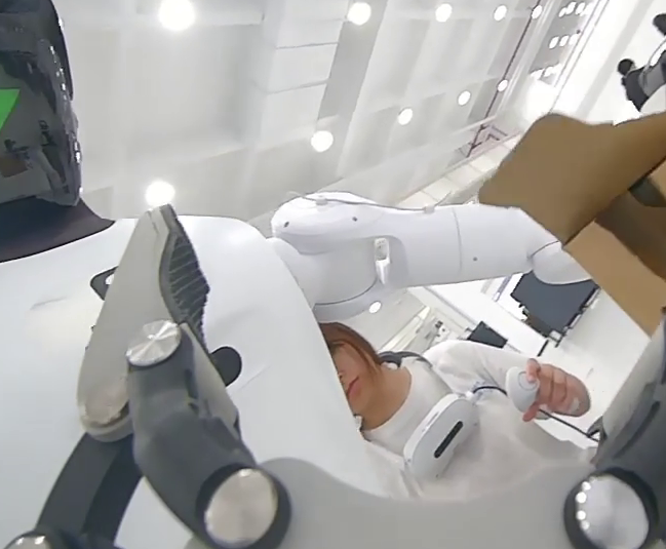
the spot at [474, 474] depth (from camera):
87.6 cm.
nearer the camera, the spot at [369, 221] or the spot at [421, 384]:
The spot at [369, 221].
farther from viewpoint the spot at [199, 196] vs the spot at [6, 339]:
The spot at [199, 196].
